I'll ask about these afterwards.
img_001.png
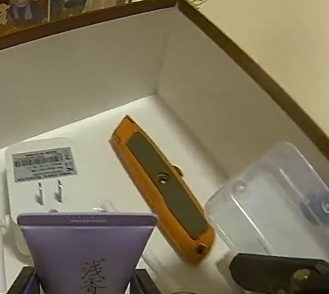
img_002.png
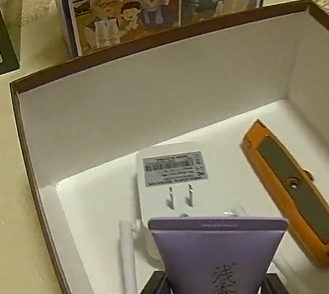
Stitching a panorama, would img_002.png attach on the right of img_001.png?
no
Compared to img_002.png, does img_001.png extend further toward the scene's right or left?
right
